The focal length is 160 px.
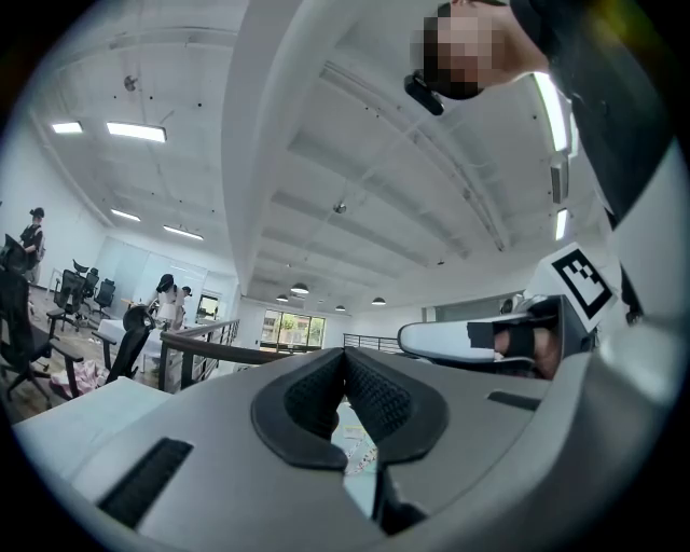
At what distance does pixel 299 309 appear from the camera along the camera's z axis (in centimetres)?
688.2

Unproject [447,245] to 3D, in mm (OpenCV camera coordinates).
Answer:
(2967, -776, 4158)

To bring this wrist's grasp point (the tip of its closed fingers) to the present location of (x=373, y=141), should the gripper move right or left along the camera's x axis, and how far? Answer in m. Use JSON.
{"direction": "right", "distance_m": 0.419}

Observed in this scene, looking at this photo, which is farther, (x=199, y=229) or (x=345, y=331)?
(x=345, y=331)

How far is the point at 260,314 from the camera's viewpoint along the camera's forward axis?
20.532ft

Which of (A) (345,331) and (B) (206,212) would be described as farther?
(A) (345,331)

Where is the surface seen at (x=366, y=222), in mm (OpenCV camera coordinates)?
(547, -1263, 3988)

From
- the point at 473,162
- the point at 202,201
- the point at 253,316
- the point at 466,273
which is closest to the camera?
the point at 473,162

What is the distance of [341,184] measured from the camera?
114.50 inches

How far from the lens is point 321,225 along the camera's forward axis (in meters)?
4.033

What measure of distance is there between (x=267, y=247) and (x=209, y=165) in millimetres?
3134

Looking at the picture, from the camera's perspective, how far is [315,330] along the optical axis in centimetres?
696.4

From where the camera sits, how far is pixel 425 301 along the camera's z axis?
5582 mm

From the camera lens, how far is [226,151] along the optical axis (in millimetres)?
781

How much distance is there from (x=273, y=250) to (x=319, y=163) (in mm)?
3845

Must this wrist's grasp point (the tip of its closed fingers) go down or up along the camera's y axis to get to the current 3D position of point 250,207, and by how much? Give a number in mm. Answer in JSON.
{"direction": "up", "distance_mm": 786}

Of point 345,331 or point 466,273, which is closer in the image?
point 466,273

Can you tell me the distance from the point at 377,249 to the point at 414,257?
1432 millimetres

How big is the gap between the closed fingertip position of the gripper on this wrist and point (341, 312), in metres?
7.318

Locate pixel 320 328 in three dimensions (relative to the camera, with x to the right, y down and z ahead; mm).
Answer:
(-1073, 2542, 7067)

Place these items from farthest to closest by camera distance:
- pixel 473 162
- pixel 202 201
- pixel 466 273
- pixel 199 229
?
pixel 466 273
pixel 199 229
pixel 202 201
pixel 473 162

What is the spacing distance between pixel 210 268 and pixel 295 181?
3.890 meters

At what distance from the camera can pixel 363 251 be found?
5315mm

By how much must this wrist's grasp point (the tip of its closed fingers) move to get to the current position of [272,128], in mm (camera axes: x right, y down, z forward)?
(-584, -1202, 867)

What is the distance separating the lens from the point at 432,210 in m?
3.216

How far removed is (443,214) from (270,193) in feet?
12.646

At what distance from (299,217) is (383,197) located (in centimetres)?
210.6
